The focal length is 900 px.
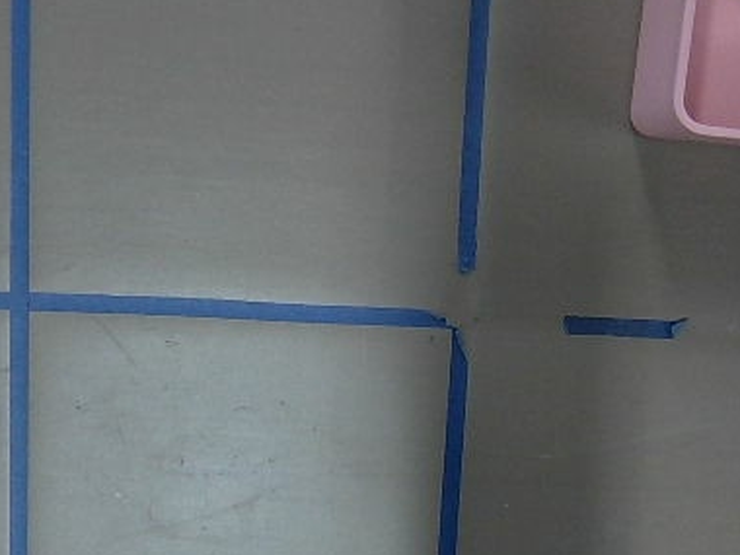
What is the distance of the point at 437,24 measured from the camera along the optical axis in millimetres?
480

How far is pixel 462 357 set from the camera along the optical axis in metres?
0.492

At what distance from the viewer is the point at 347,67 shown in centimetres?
48.1

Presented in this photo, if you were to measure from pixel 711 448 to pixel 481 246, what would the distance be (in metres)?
0.171

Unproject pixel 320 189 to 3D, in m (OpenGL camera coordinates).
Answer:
(-0.026, 0.047, -0.486)

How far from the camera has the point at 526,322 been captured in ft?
1.609

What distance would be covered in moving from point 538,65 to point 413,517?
255 millimetres

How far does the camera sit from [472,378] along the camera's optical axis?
0.493 m

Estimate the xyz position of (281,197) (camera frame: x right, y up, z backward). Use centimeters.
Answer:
(-4.7, 4.3, -48.7)

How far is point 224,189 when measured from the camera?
0.487 meters

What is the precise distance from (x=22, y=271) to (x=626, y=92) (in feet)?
1.105

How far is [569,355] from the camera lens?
491 mm

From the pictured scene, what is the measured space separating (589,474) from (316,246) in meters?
0.197

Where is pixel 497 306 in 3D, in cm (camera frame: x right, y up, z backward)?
(6.9, -1.6, -49.0)

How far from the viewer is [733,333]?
1.607 feet

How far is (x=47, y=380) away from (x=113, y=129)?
14.1 centimetres

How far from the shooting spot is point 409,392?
1.619ft

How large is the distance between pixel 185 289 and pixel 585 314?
217 mm
